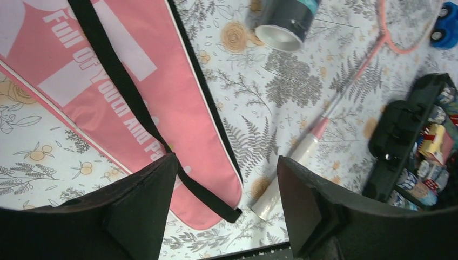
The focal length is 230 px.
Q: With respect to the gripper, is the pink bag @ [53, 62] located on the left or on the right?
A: left
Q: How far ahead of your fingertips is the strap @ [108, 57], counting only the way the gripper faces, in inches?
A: roughly 5 inches
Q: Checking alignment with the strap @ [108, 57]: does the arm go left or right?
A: left
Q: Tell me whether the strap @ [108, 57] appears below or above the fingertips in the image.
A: above
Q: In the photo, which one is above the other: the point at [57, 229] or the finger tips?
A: the finger tips
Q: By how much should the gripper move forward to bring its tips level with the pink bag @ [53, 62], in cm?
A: roughly 11 centimetres
